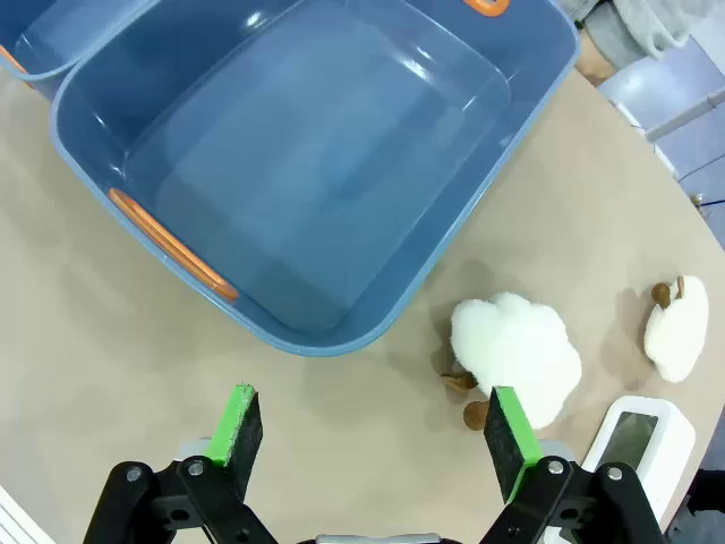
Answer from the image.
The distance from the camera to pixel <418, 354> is 256 mm.
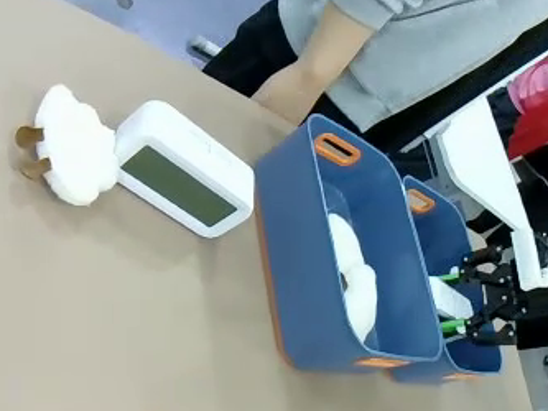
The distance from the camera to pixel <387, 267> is 756 mm.
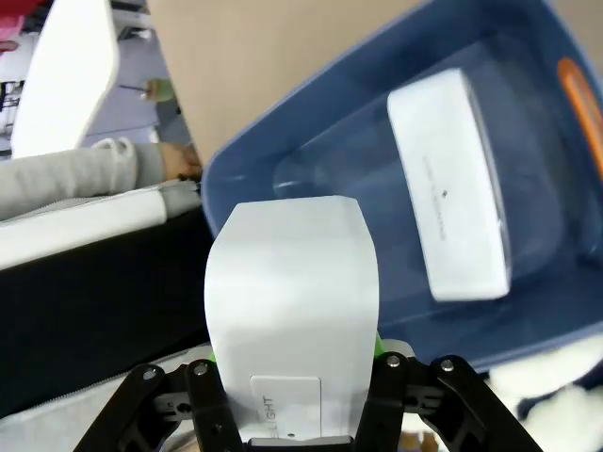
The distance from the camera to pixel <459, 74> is 162 mm.
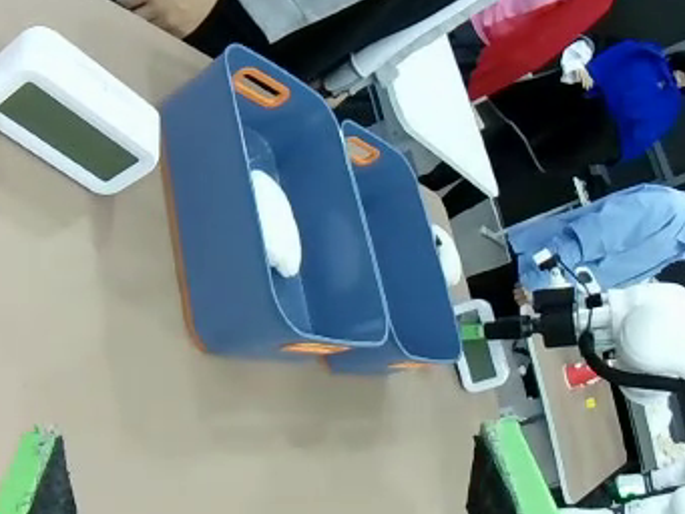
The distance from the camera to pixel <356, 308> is 737 mm.
